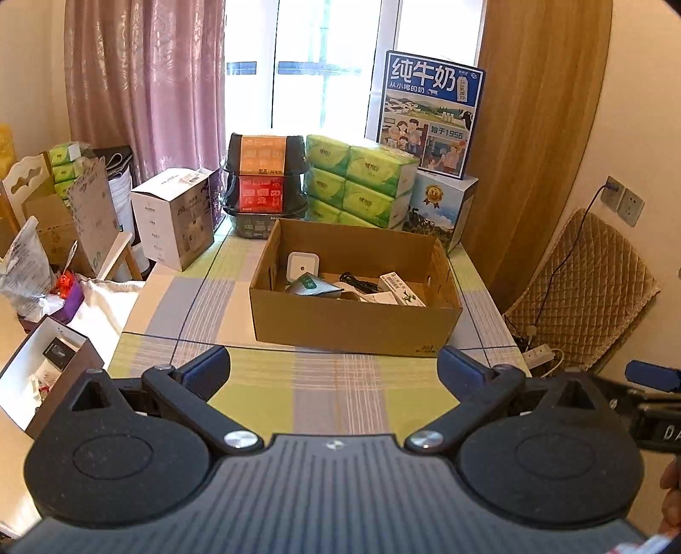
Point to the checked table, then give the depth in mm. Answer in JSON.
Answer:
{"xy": [332, 392], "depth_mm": 477}

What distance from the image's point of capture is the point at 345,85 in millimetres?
1479

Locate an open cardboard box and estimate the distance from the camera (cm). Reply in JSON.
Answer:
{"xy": [353, 324], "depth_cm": 49.6}

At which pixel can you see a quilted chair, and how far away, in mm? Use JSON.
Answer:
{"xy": [583, 290], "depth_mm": 754}

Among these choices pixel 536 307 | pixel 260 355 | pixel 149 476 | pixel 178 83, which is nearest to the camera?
pixel 149 476

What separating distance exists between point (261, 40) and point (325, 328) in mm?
1549

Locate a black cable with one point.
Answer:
(358, 281)

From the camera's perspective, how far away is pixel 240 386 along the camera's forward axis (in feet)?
1.521

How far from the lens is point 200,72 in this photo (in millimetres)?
1259

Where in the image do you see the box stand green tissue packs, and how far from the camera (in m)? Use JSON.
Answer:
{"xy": [362, 183], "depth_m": 0.687}

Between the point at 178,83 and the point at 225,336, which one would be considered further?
the point at 178,83

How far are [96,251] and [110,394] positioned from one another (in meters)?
1.395

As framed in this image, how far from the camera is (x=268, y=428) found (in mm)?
414

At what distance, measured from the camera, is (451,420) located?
0.067 metres

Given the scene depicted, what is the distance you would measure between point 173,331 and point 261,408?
0.228 meters

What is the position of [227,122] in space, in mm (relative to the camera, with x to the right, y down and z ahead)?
(-591, -809, 1532)

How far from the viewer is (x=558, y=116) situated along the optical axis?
700 mm

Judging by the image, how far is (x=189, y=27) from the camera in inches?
43.55

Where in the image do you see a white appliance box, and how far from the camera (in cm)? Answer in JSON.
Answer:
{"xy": [175, 217], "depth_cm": 58.1}

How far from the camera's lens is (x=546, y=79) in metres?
0.631

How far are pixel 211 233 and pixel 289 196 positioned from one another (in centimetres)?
21.0

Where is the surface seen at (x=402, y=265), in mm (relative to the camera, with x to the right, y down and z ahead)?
(143, -12, 678)

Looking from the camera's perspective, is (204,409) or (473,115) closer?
(204,409)
